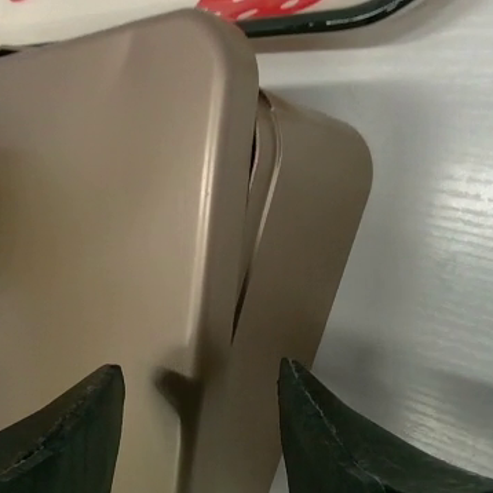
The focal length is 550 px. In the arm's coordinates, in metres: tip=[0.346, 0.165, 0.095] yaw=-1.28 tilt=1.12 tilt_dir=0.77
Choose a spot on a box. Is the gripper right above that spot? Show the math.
Box: at (320, 232)
Where the gripper would land: (199, 374)
Gap right in the picture ≈ 0.012 m
Gap up in the picture ≈ 0.042 m
Picture right, in the arm's axes = (cos(yaw), sin(yaw)) = (cos(-1.28), sin(-1.28)) = (0.287, -0.958)
Picture up, in the arm's axes = (-sin(yaw), cos(yaw)) = (0.958, 0.287)
Move = gap right * picture right + gap up * picture up = 0.012 * (0.287, -0.958) + 0.042 * (0.958, 0.287) = (0.044, 0.001) m
New position = tip + move = (0.346, 0.165) + (0.044, 0.001) = (0.390, 0.166) m
Distance to move = sqrt(0.044^2 + 0.001^2) = 0.044 m
Lined up (within 0.02 m)? 0.044 >= 0.02, so no
